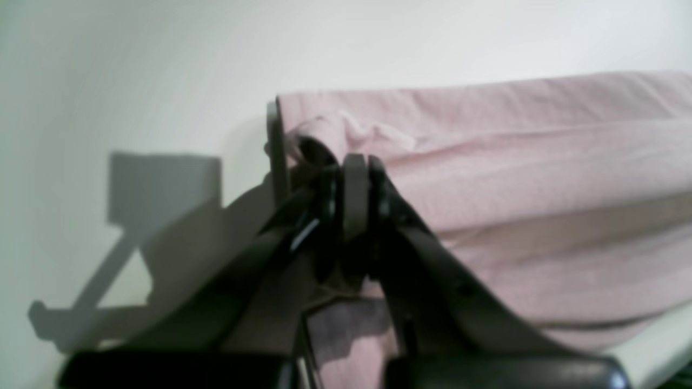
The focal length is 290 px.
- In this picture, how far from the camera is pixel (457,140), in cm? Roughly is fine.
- That's 16 cm.
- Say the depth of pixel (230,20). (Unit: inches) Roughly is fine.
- Approximately 6 in.
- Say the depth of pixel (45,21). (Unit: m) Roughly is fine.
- 0.14 m or so.
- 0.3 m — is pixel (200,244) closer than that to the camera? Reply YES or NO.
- YES
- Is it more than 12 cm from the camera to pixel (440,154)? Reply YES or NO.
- YES
